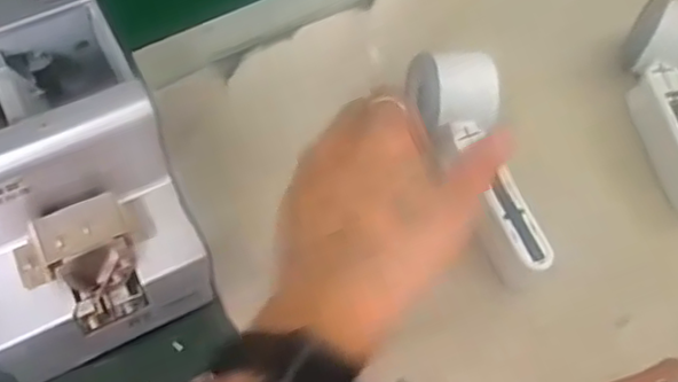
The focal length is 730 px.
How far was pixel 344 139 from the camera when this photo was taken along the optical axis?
14.42 inches

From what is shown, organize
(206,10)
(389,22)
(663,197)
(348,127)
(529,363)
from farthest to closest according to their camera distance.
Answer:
(206,10), (389,22), (663,197), (529,363), (348,127)

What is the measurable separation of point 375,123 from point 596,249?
8.20 inches

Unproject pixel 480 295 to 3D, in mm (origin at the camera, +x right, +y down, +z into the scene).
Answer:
(88, 65, 470)

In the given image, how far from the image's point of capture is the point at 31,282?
36.7 cm

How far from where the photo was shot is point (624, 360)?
0.456 metres

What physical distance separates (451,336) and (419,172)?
5.88 inches

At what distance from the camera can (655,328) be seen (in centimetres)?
46.5

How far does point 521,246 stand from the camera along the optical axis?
45.2cm

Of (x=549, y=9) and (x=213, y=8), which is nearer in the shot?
(x=549, y=9)

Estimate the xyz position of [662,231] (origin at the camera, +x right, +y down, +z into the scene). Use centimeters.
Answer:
(21.0, 2.5, 49.6)

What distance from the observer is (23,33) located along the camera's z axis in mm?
378

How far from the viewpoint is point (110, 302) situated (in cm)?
37.9

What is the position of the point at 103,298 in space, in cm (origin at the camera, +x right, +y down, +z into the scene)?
(-12.4, 5.6, 37.6)

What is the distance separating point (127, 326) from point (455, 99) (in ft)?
0.834

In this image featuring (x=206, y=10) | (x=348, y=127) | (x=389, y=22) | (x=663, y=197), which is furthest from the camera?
(x=206, y=10)

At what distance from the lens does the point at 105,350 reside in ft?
1.359

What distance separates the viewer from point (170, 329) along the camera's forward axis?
0.441 m

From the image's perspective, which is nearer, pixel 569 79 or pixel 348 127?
pixel 348 127

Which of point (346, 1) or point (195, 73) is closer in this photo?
point (195, 73)

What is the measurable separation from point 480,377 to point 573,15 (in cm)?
30.4

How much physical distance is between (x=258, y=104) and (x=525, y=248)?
0.693 ft
